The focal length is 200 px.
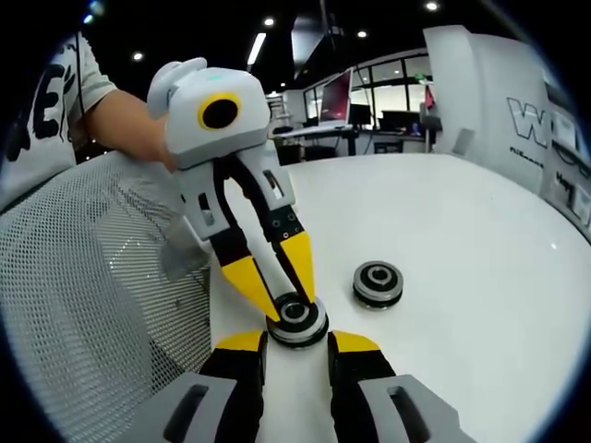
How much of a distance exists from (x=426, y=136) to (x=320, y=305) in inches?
98.40

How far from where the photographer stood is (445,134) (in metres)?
1.547

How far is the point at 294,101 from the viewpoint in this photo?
4.023 meters

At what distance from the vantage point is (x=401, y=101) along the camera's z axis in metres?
2.455

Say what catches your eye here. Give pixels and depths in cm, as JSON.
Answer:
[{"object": "held wheel", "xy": [298, 322], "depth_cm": 11.8}]

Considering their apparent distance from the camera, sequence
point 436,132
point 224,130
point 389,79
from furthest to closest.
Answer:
point 389,79 > point 436,132 > point 224,130

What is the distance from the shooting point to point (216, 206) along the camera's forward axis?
0.120 metres

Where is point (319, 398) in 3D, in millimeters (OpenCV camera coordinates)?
(13, 100, 88)

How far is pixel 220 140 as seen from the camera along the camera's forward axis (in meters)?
0.107

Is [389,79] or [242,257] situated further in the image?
[389,79]

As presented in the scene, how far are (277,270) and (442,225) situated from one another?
0.763 feet

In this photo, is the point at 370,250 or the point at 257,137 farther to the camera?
the point at 370,250

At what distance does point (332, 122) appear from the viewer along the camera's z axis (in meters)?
0.695

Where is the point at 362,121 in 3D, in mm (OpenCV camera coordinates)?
(847, -1480, 2162)

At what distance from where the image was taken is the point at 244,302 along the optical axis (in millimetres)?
160

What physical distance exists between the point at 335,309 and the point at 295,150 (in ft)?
10.153

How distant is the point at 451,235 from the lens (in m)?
0.201

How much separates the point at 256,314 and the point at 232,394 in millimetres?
100
